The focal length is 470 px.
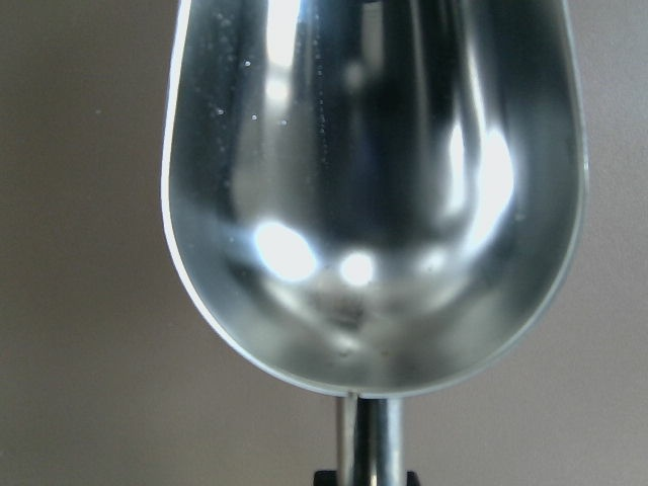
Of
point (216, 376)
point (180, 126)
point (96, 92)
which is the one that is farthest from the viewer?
point (216, 376)

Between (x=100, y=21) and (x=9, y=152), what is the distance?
0.203 ft

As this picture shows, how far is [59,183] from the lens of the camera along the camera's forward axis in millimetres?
184

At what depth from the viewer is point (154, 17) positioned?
0.565 feet

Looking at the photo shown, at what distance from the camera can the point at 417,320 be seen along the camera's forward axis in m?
0.134

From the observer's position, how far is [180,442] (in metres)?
0.211

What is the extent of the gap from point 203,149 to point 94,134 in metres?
0.072

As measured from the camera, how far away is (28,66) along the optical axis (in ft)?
0.572

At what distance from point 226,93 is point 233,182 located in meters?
0.026

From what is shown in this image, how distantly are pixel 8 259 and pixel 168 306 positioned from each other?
0.067 meters

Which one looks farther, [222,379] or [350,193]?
[222,379]

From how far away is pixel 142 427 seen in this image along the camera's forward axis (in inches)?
8.23

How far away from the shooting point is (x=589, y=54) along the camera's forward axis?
18.0 cm

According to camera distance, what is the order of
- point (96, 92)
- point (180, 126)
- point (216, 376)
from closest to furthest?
1. point (180, 126)
2. point (96, 92)
3. point (216, 376)

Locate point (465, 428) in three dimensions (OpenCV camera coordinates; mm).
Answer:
(64, 86, 215)

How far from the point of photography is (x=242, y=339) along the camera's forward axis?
123 millimetres

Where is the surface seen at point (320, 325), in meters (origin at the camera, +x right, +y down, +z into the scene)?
(-0.001, 0.024, 0.132)

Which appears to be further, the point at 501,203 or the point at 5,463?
the point at 5,463

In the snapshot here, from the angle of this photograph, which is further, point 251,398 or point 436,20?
point 251,398

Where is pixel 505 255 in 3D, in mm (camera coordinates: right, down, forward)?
(53, 4, 137)

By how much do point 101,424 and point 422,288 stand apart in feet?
0.527

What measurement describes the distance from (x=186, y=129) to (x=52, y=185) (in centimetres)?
8.6

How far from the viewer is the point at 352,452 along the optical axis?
0.106 metres
